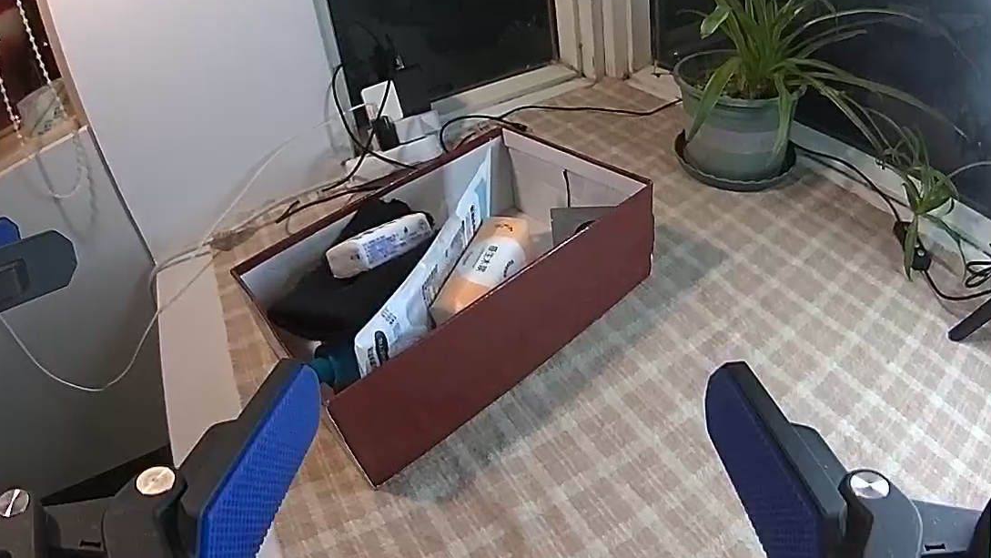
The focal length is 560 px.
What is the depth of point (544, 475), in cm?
35.2
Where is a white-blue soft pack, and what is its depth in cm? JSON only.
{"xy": [418, 302], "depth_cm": 36.3}
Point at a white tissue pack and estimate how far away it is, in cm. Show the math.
Location: (381, 245)
Edges: (329, 267), (430, 223)
Size in the image = sqrt((430 - 329)^2 + (267 - 223)^2) = 110 px
Physical size: about 9.0 cm
Depth = focal length * physical size / size in the image = 560 * 9.0 / 110 = 45.8 cm
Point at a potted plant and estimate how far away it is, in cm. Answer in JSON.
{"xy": [734, 129], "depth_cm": 55.5}
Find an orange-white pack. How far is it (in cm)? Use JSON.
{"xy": [486, 266], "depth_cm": 40.4}
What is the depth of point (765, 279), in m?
0.478
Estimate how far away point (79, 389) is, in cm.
61.3
